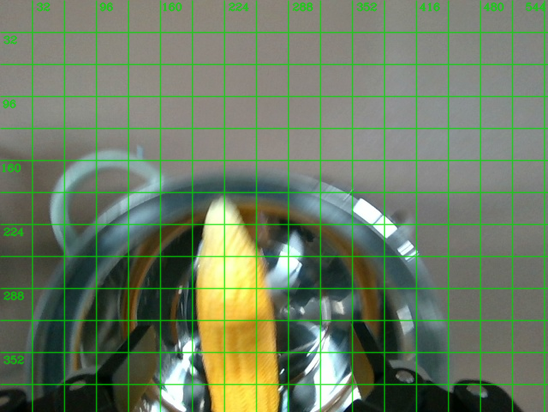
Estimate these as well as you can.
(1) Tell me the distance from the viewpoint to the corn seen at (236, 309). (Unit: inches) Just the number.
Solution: 7.8
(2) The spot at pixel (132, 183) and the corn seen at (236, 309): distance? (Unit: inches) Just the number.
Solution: 7.2
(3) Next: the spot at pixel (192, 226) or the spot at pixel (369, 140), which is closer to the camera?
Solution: spot at pixel (192, 226)
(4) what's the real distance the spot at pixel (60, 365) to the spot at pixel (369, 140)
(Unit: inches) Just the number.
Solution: 11.4
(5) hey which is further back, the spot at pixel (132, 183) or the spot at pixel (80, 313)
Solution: spot at pixel (132, 183)
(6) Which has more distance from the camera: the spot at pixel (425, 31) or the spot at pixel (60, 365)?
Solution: spot at pixel (425, 31)
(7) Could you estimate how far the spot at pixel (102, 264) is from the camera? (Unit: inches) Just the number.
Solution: 7.8
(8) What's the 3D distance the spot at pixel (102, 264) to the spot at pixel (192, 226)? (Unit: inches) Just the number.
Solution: 2.8
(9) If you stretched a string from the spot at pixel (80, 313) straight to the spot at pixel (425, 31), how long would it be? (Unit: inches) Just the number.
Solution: 14.1
